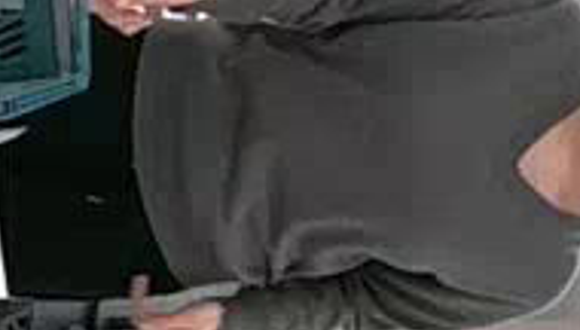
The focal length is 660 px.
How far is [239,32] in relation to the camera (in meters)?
0.850

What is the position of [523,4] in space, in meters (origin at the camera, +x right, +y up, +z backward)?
(0.274, 0.189, -0.771)

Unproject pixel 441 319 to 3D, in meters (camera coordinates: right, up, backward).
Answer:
(0.201, -0.204, -0.903)

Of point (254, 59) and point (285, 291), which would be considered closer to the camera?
point (254, 59)

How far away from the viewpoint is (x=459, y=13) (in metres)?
0.773

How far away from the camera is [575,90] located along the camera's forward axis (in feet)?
2.523

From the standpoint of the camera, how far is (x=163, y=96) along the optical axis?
0.833 metres

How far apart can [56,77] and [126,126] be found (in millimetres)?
410

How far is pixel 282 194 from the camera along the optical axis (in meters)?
0.801

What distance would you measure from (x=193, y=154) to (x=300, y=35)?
198 millimetres

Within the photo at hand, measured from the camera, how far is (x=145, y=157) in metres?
0.836

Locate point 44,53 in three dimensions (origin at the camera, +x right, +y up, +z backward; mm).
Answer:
(-173, 78, -457)

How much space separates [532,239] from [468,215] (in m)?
0.084

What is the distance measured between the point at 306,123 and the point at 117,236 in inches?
11.58

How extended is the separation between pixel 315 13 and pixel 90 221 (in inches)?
15.66

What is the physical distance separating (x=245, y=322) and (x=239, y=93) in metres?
0.332

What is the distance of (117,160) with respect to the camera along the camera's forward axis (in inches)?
33.78

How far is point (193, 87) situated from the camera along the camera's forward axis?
32.44 inches

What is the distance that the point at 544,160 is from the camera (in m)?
0.769

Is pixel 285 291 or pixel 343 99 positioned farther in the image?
pixel 285 291
